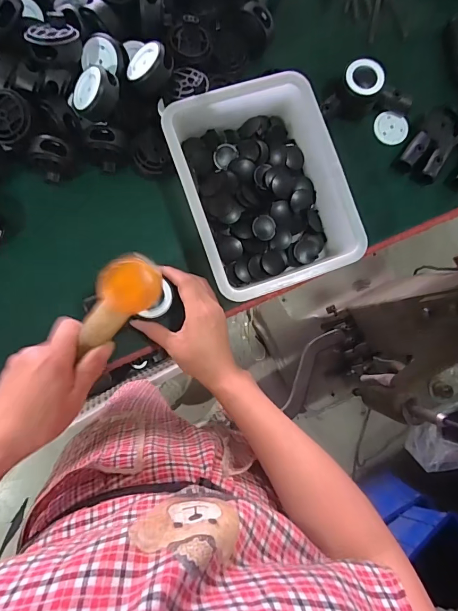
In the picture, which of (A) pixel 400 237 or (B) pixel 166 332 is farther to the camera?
(A) pixel 400 237

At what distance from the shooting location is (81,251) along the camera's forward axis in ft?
1.617

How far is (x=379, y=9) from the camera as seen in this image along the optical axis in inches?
20.32

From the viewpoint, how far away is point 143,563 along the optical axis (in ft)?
0.671

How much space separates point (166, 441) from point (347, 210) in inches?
13.23

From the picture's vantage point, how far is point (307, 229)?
47.4 cm

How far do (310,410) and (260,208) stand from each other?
1.008m

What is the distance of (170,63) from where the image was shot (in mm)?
426

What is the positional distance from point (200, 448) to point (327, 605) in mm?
226

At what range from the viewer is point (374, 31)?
0.517 meters

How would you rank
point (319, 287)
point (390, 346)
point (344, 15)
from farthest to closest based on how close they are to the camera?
point (319, 287), point (390, 346), point (344, 15)

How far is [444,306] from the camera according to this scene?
2.214ft

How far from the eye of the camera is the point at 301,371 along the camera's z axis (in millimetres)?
1204

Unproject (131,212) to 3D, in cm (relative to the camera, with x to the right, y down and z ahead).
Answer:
(-12.6, -12.0, 48.8)

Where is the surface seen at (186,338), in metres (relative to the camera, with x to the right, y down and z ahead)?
(-0.046, 0.036, 0.414)

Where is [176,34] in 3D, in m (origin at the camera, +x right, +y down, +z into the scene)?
(-0.061, -0.315, 0.440)

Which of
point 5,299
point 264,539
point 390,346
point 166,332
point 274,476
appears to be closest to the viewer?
point 264,539

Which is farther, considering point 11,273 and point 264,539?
point 11,273

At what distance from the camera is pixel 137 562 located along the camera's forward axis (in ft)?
0.670

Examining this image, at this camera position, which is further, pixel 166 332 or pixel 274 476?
pixel 166 332

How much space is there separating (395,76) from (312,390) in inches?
36.78

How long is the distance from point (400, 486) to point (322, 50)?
3.973ft

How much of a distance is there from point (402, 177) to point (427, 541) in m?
0.926
